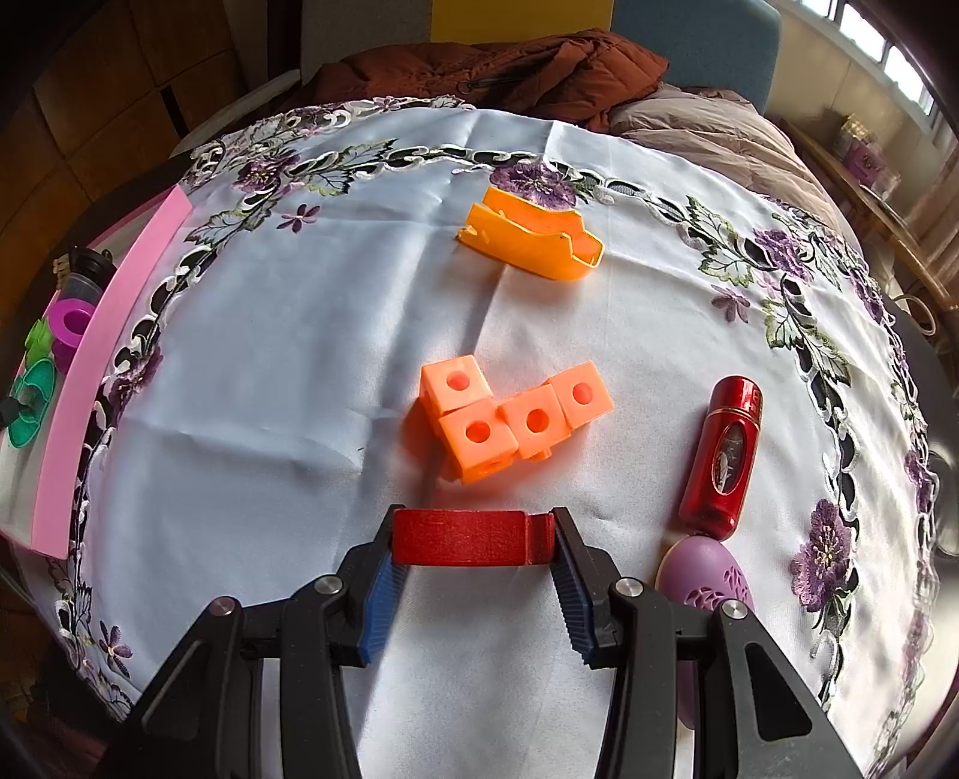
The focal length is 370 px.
Query: Someone meant to say 'the left one' of the red cylinder @ (714, 496) and the red plastic block @ (427, 537), as the camera sees them, but said 'the right one' by mistake. Which did they intend, the red plastic block @ (427, 537) or the red cylinder @ (714, 496)?
Result: the red plastic block
Query: Gust hitting the red cylinder @ (714, 496) on its centre-facing side: would it move left or right in the photo?
Result: right
Query: For the shortest reach from an image edge to the floral cloth @ (268, 423), should the arm enter from the right or left edge?
Result: left
